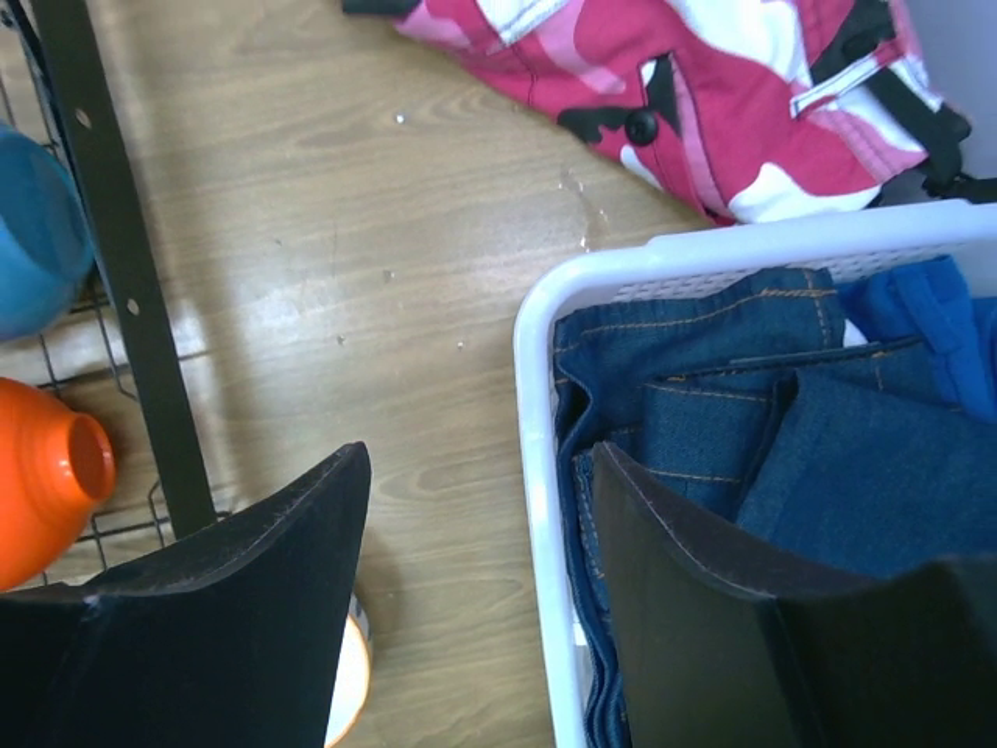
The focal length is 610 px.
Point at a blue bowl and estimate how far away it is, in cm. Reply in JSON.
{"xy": [31, 234], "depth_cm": 28.6}
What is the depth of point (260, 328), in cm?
36.4
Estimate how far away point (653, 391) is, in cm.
27.1
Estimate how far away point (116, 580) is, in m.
0.072
